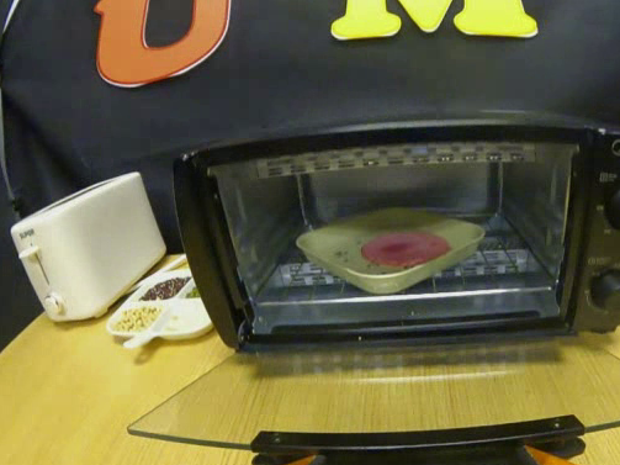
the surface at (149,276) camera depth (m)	0.513
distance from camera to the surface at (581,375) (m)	0.218
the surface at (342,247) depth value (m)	0.360
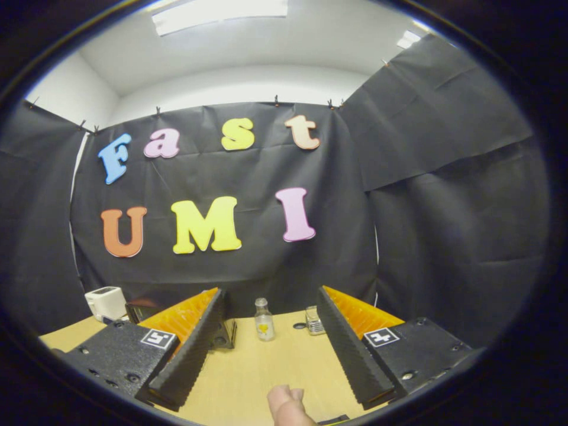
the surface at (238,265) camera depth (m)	0.849
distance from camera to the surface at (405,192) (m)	0.698
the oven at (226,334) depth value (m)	0.451
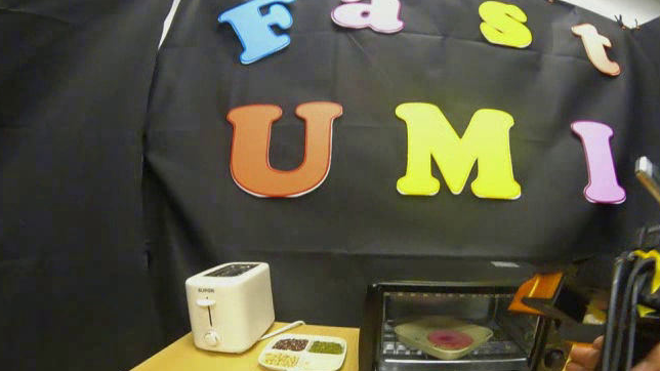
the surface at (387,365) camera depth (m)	0.408
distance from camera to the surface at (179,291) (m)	0.813
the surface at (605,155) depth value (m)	0.700
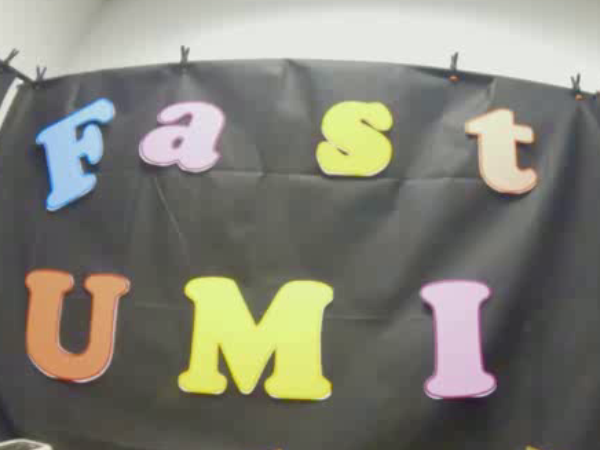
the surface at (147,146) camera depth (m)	1.104
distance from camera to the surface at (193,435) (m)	0.873
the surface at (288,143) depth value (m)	1.126
